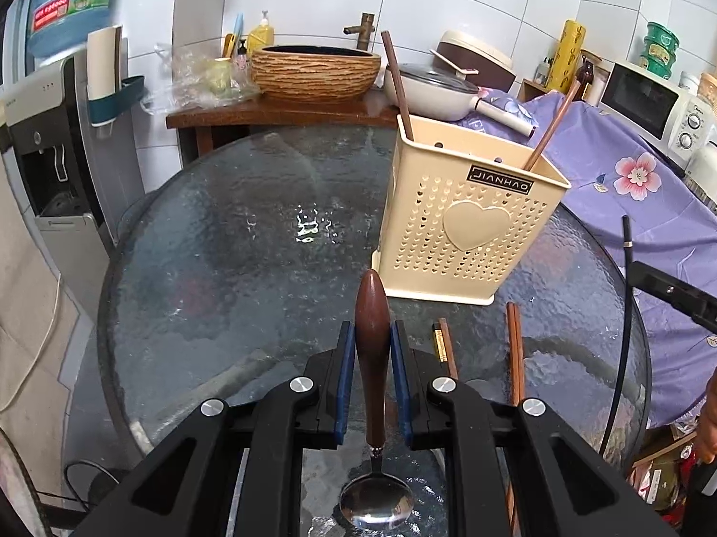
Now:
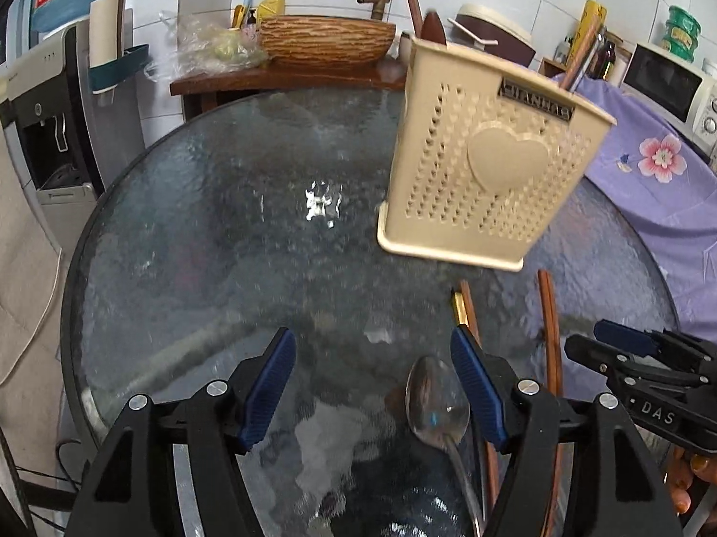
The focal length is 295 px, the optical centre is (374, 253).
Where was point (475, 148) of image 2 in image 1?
[449, 218]
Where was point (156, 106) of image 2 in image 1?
[152, 137]
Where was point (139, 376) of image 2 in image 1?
[183, 406]
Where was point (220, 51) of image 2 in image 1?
[214, 85]
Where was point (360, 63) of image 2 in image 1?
[347, 97]
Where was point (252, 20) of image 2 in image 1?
[242, 50]
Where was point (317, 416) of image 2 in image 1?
hidden
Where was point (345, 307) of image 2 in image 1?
hidden
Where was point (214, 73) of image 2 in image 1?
[208, 107]
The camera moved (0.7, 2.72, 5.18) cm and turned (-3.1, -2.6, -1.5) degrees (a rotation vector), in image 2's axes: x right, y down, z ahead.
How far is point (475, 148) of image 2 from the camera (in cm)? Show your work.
Same point in image 1: (449, 218)
Lens distortion: too large to triangulate
Estimated depth ≈ 16.3 cm
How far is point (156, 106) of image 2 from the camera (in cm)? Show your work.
Same point in image 1: (152, 137)
Lens distortion: too large to triangulate
Estimated depth ≈ 60.5 cm
